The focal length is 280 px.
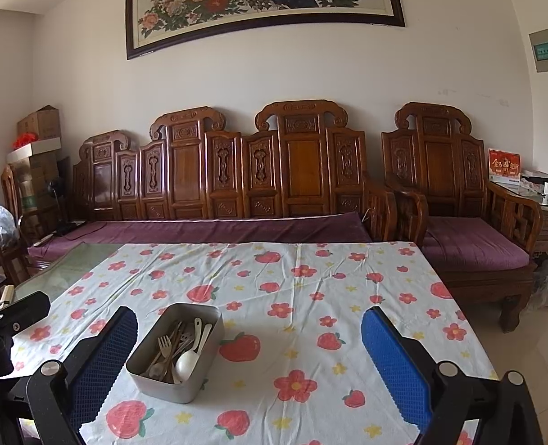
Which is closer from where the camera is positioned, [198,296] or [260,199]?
[198,296]

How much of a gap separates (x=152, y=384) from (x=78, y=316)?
14.94 inches

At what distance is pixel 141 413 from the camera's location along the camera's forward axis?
32.6 cm

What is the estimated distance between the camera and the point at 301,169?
1513mm

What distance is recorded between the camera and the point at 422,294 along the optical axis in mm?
594

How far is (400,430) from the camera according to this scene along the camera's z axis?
0.933 ft

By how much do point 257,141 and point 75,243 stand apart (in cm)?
125.0

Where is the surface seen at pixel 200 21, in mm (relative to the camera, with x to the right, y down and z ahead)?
(-427, -1271, 1365)

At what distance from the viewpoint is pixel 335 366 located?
429mm

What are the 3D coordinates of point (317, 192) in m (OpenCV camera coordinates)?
(0.238, -0.166, 1.511)

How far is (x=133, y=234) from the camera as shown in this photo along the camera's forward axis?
1433 millimetres

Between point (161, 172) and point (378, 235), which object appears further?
point (161, 172)

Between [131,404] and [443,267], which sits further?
[443,267]

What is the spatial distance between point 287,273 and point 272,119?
106.5cm

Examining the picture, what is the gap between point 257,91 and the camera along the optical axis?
4.930 feet

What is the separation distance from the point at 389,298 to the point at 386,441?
1.202 feet

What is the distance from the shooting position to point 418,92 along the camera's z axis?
1353 mm
